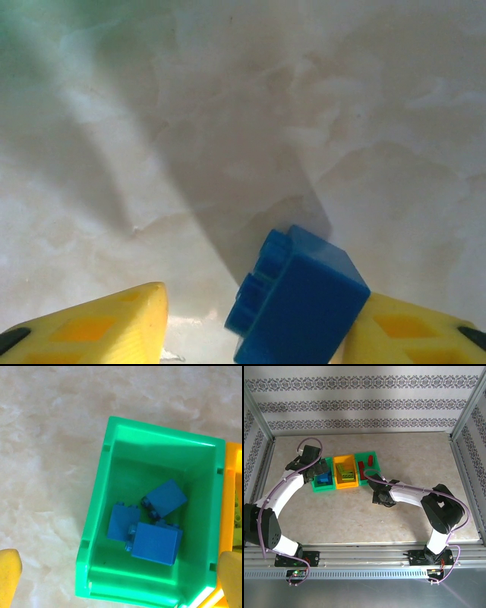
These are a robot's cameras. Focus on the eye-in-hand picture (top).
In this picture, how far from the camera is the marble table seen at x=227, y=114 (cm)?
approx. 9.4 centimeters
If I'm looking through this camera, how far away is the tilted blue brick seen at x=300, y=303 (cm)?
approx. 7.1 centimeters
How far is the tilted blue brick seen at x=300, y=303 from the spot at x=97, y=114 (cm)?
approx. 8.3 centimeters
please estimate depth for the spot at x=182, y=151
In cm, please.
approx. 9.6 centimeters
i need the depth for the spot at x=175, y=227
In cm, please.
approx. 9.9 centimeters
